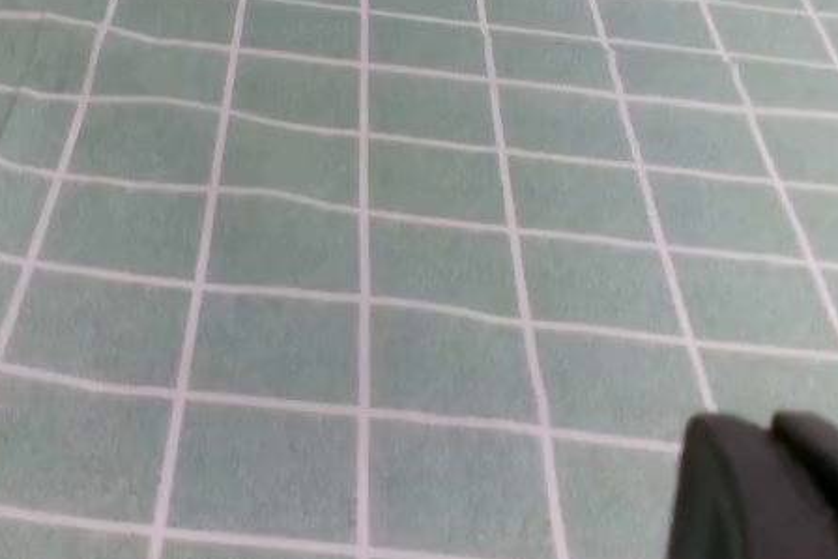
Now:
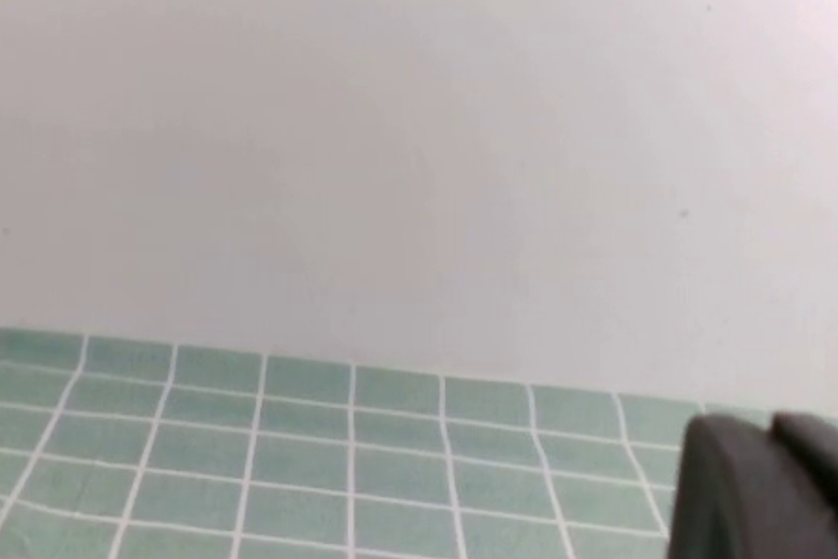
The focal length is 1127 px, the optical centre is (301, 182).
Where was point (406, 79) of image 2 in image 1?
out of view
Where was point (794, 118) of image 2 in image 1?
out of view
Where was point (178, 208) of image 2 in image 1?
out of view
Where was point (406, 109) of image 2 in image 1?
out of view
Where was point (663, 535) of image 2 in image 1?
[697, 0]
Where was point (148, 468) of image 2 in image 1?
out of view
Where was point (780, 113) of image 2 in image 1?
out of view
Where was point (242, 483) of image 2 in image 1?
out of view
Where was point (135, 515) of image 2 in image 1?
out of view
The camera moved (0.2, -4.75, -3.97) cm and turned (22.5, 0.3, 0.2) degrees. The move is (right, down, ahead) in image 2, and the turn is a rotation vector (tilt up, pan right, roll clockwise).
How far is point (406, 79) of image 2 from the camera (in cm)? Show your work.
Match in image 1: out of view, so can't triangulate
Estimated depth ~ 56.8 cm
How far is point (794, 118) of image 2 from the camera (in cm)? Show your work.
Match in image 1: out of view, so can't triangulate
Estimated depth ~ 57.6 cm
